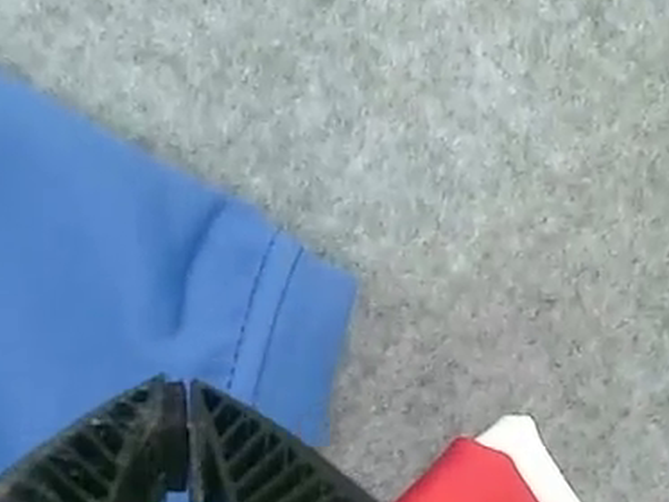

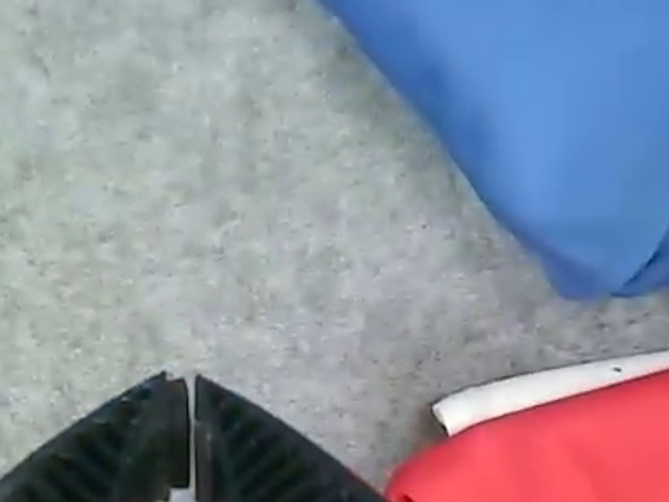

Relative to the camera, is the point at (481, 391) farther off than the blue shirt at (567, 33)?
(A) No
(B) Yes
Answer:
B
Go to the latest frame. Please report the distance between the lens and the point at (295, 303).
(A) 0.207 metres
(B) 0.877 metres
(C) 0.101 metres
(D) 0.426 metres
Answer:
A
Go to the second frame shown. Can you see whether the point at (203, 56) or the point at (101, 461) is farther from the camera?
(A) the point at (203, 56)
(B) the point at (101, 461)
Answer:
A
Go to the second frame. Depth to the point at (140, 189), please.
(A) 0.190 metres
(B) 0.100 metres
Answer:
A
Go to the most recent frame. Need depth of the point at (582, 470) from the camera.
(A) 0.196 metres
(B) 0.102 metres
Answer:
A
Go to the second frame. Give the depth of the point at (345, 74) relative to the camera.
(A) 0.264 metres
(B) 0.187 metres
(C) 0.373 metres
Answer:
B
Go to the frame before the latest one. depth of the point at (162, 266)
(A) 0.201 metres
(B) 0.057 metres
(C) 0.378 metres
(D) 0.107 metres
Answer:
A
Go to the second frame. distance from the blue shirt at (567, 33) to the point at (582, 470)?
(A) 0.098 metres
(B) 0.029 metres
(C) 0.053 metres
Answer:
A
